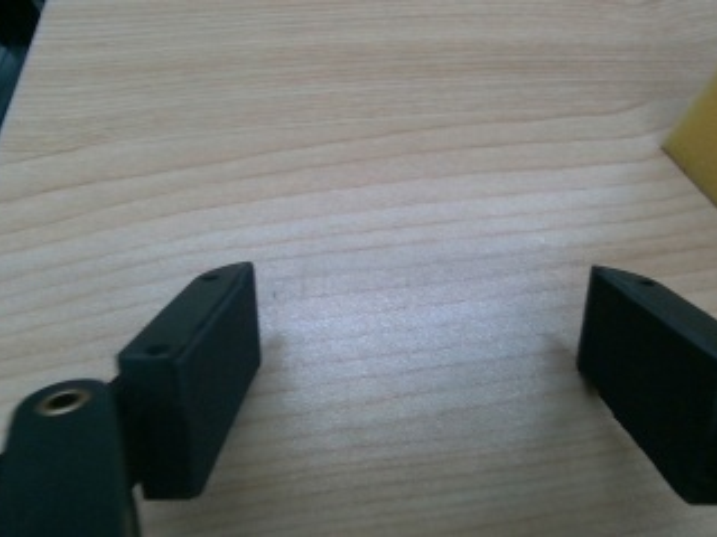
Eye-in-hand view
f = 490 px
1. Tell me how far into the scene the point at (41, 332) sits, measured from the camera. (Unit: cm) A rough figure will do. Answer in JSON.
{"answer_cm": 11}
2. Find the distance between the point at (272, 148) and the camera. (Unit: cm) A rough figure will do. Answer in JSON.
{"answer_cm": 13}
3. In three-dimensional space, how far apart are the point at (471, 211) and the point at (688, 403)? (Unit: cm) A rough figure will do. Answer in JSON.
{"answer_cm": 7}
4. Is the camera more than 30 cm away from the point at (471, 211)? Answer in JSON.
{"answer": false}
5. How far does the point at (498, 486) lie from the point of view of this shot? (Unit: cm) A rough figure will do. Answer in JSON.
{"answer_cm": 9}
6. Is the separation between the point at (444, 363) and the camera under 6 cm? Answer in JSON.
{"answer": false}
